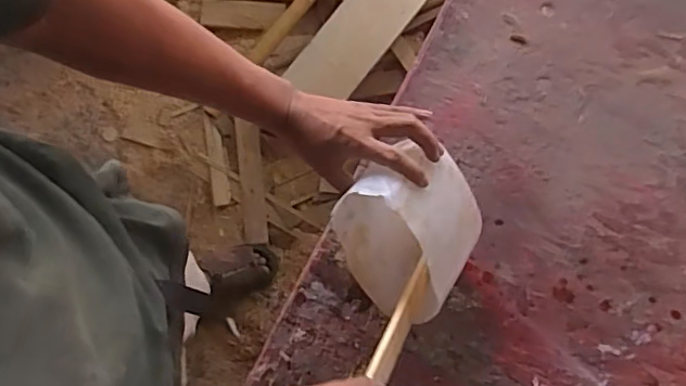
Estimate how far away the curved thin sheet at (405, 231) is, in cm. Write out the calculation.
Edge pixels: (365, 167), (454, 285)
Actual size ≈ 14.8 cm
Apparent size = √((454 − 365)² + (285 − 167)²) = 148 px
Focal length ≈ 610 px
Depth = focal length × actual size / apparent size = 610 × 14.8 / 148 = 61.0 cm
